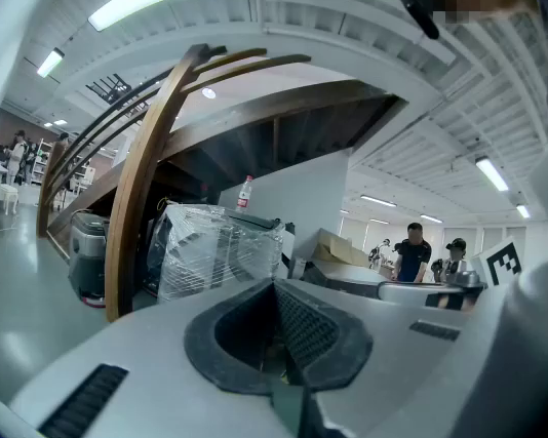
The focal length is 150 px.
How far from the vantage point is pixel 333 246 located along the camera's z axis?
1572 millimetres

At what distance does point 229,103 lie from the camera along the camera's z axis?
1067mm

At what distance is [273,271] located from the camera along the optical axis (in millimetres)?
831

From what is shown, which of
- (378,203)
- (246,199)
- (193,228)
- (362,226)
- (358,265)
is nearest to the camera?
(193,228)

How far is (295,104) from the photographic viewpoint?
0.87 m

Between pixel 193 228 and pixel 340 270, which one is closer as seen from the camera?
pixel 193 228

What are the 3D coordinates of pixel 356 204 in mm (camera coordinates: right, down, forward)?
(2379, -384, 4167)

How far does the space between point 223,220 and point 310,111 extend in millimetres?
1067

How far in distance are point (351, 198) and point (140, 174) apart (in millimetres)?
4356

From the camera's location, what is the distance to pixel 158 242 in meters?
0.79

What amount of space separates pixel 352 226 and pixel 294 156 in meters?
3.53

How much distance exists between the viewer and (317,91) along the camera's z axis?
0.87m

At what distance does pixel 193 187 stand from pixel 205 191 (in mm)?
299

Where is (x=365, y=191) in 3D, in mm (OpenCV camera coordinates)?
(2326, -667, 3567)

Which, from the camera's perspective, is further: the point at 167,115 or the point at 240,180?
the point at 240,180

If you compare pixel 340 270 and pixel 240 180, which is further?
pixel 240 180

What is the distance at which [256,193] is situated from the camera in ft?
6.80

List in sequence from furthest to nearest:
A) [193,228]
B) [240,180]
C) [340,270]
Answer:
[240,180] > [340,270] > [193,228]

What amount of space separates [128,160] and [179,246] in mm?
676

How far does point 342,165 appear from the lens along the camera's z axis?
6.893ft

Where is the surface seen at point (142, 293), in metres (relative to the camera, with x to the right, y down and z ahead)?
(-1.304, 0.785, 1.196)

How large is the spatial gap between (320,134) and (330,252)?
119.8 centimetres

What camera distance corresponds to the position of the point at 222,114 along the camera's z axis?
872mm
